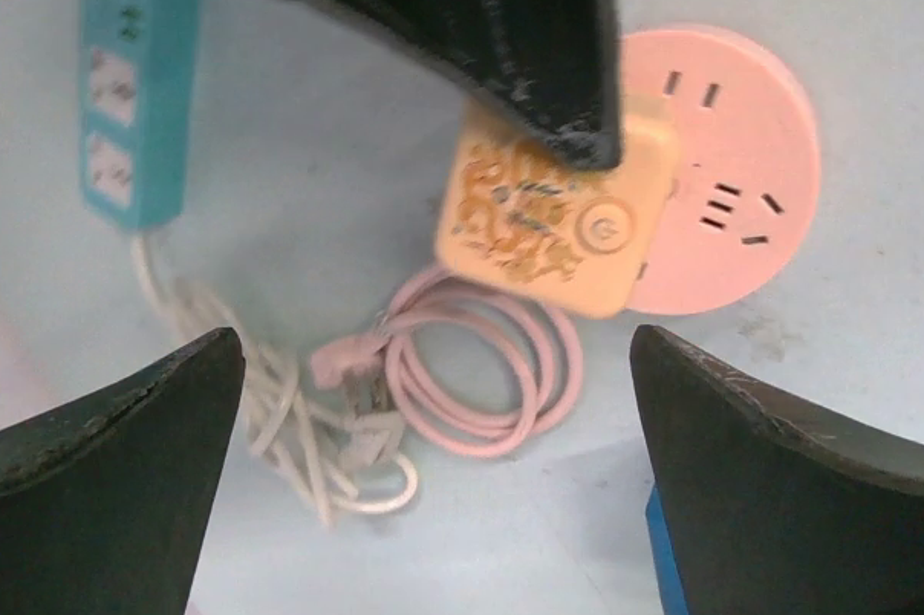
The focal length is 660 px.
With respect to the round pink socket, the fingertips show up on the left side of the frame.
The horizontal direction the teal power strip must move in the image to reach the round pink socket is right.
In this shot, the vertical image direction of the teal power strip with respect to the round pink socket is up.
